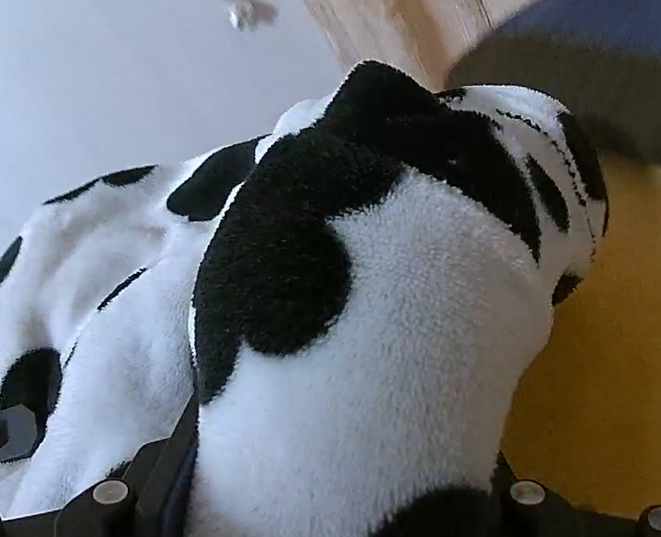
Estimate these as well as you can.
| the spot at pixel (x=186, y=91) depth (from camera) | 822 millimetres |
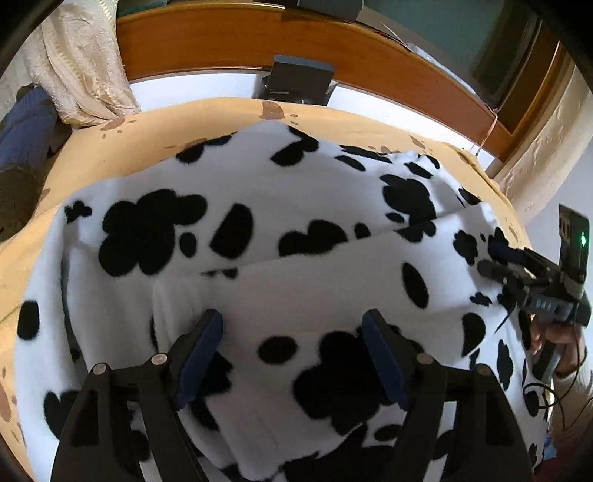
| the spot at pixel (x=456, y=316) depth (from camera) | 136 millimetres |
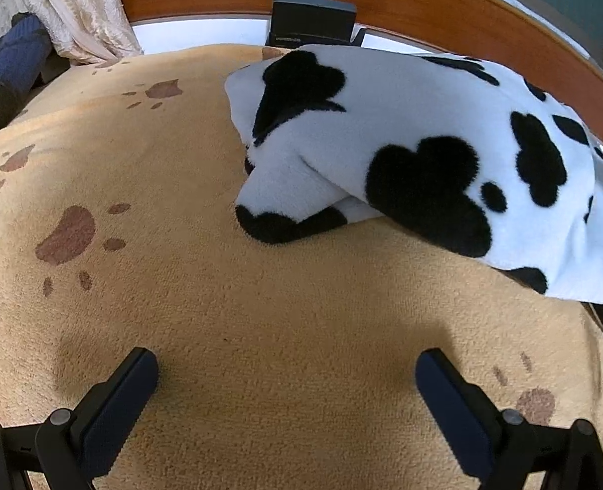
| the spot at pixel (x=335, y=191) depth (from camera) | 127 millimetres |
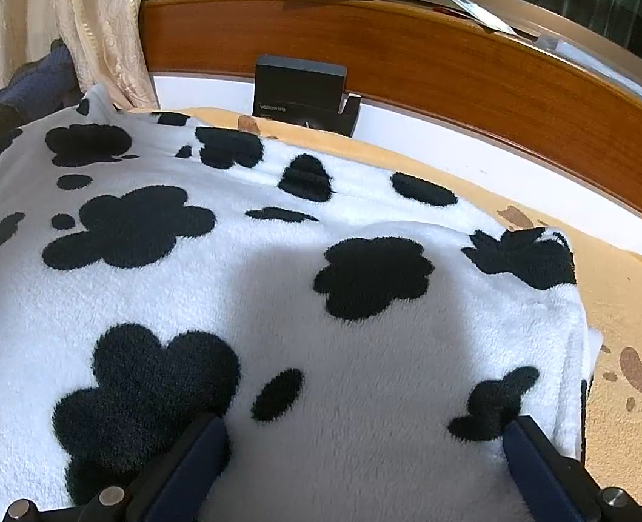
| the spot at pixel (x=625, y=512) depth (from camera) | 44 millimetres |
